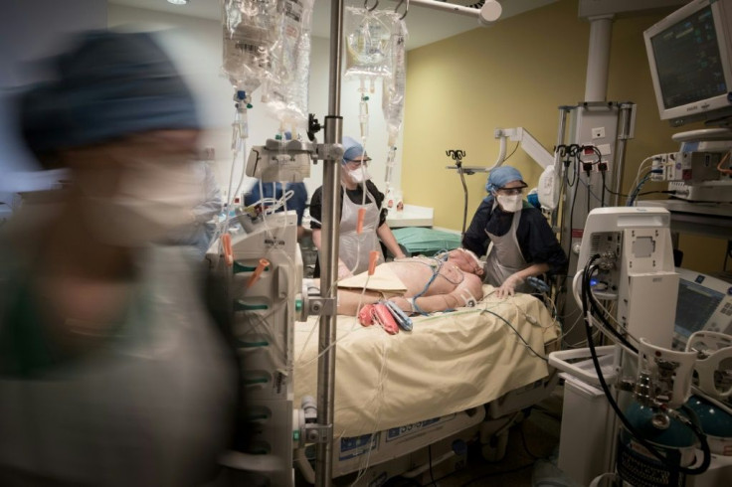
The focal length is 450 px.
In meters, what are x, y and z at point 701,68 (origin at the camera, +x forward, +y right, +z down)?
(2.03, 1.51, -0.79)

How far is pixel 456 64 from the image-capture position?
4574mm

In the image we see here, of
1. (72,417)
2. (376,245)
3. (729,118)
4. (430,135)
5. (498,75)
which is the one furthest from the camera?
(430,135)

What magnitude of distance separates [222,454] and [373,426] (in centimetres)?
97

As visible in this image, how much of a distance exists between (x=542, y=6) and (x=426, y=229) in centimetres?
217

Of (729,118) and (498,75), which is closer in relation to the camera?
(729,118)

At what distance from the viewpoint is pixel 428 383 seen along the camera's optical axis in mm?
1901

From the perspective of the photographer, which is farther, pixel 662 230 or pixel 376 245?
pixel 376 245

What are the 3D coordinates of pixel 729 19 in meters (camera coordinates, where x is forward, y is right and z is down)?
(1.81, 1.46, -0.90)

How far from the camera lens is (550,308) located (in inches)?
104

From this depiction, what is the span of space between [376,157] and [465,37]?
1.54 m

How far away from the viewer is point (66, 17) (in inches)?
99.6

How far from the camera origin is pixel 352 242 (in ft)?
9.23

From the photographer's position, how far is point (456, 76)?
4.59 metres

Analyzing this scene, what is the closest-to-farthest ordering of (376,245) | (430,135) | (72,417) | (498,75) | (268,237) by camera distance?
(72,417) < (268,237) < (376,245) < (498,75) < (430,135)

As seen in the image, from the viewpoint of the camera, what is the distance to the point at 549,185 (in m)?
2.99

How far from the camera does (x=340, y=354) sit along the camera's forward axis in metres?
1.76

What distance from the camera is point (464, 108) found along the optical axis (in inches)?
177

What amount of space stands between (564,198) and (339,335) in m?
2.06

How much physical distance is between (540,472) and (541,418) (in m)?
0.63

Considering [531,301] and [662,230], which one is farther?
[531,301]

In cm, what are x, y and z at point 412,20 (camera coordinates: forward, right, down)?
(409, 42, -202)

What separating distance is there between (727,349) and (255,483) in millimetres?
1663
